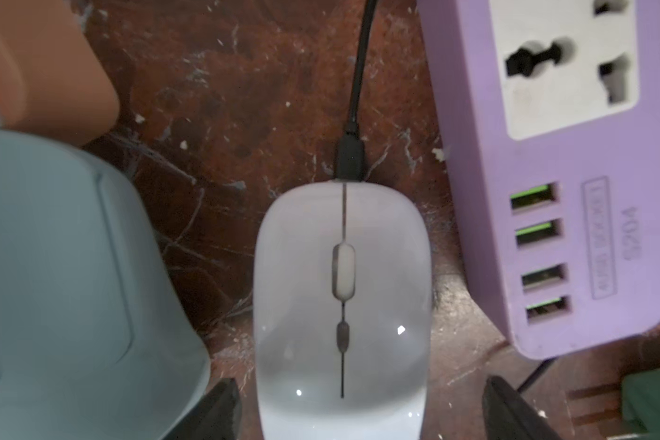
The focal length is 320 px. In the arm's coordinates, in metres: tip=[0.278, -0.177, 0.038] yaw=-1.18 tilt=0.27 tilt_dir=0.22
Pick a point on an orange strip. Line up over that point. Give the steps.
Orange strip: at (9, 31)
Spot straight below the gripper: (360, 384)
Gap right in the picture ~ -0.083 m
Gap up in the picture ~ 0.094 m
Picture right, in the arm's axes = (cos(yaw), sin(yaw)) = (cos(-1.18), sin(-1.18)) = (0.381, -0.925)
Picture up, in the arm's axes = (-sin(yaw), cos(yaw)) = (0.925, 0.381)
Move = gap right * picture right + gap up * picture up = -0.083 * (0.381, -0.925) + 0.094 * (0.925, 0.381) = (0.055, 0.113) m
Goal = tip + move = (0.278, -0.177) + (0.055, 0.113) = (0.333, -0.064) m
Distance to move = sqrt(0.055**2 + 0.113**2) = 0.126 m
Lined up already (within 0.02 m)? 0.126 >= 0.02, so no
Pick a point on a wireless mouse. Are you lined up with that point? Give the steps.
Wireless mouse: at (342, 325)
Spot straight below the gripper: (360, 384)
Gap right in the picture ~ -0.005 m
Gap up in the picture ~ 0.018 m
Picture right, in the arm's axes = (cos(yaw), sin(yaw)) = (cos(-1.18), sin(-1.18)) = (0.381, -0.925)
Picture up, in the arm's axes = (-sin(yaw), cos(yaw)) = (0.925, 0.381)
Move = gap right * picture right + gap up * picture up = -0.005 * (0.381, -0.925) + 0.018 * (0.925, 0.381) = (0.015, 0.011) m
Goal = tip + move = (0.278, -0.177) + (0.015, 0.011) = (0.293, -0.166) m
Distance to move = sqrt(0.015**2 + 0.011**2) = 0.019 m
Lined up (within 0.02 m)? 0.019 < 0.02, so yes
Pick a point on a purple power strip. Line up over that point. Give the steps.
Purple power strip: at (547, 154)
Spot straight below the gripper: (360, 384)
Gap right in the picture ~ 0.048 m
Gap up in the picture ~ 0.067 m
Picture right, in the arm's axes = (cos(yaw), sin(yaw)) = (cos(-1.18), sin(-1.18)) = (0.381, -0.925)
Picture up, in the arm's axes = (-sin(yaw), cos(yaw)) = (0.925, 0.381)
Move = gap right * picture right + gap up * picture up = 0.048 * (0.381, -0.925) + 0.067 * (0.925, 0.381) = (0.080, -0.019) m
Goal = tip + move = (0.278, -0.177) + (0.080, -0.019) = (0.358, -0.196) m
Distance to move = sqrt(0.080**2 + (-0.019)**2) = 0.082 m
Lined up already (within 0.02 m)? 0.082 >= 0.02, so no
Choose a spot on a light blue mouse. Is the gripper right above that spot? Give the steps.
Light blue mouse: at (34, 300)
Spot straight below the gripper: (360, 384)
Gap right in the picture ~ -0.069 m
Gap up in the picture ~ 0.039 m
Picture right, in the arm's axes = (cos(yaw), sin(yaw)) = (cos(-1.18), sin(-1.18)) = (0.381, -0.925)
Picture up, in the arm's axes = (-sin(yaw), cos(yaw)) = (0.925, 0.381)
Move = gap right * picture right + gap up * picture up = -0.069 * (0.381, -0.925) + 0.039 * (0.925, 0.381) = (0.010, 0.079) m
Goal = tip + move = (0.278, -0.177) + (0.010, 0.079) = (0.288, -0.098) m
Distance to move = sqrt(0.010**2 + 0.079**2) = 0.080 m
Lined up (within 0.02 m)? 0.080 >= 0.02, so no
